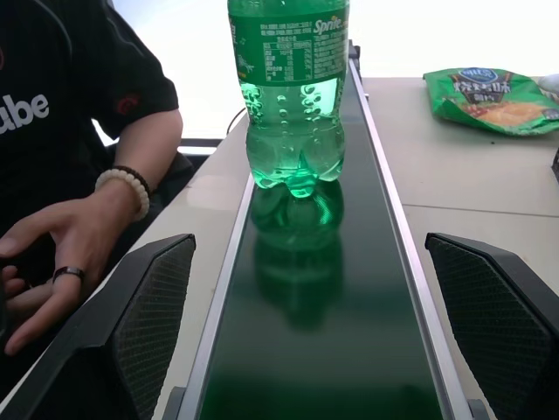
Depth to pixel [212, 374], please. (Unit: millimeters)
126
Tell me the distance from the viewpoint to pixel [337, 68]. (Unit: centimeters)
18.1
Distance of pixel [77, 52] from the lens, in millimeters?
457
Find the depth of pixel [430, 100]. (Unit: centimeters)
49.3
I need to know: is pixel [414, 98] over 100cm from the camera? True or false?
False
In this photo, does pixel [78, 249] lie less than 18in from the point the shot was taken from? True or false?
True
